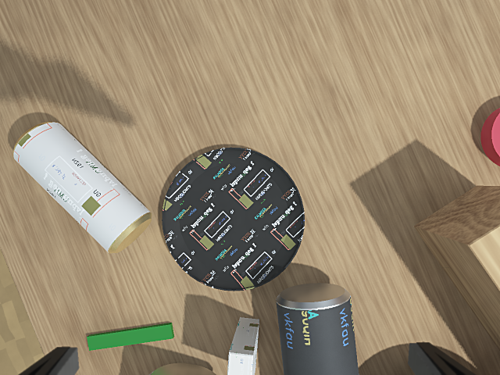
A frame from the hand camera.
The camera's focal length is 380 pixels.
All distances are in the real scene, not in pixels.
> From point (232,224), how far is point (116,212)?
Roughly 109 mm
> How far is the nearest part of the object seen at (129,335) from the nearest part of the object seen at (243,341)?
Roughly 65 mm
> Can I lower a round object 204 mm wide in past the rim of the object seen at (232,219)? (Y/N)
N
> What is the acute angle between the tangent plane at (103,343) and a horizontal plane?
Roughly 0°
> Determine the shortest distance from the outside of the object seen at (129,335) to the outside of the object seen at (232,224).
Roughly 54 mm
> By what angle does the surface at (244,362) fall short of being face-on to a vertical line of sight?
Roughly 0°
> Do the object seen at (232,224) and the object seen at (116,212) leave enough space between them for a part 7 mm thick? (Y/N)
Y
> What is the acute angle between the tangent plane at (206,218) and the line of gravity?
Roughly 90°
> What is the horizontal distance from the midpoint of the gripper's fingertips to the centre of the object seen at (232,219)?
Roughly 41 mm
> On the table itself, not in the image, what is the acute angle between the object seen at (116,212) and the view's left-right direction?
Roughly 44°
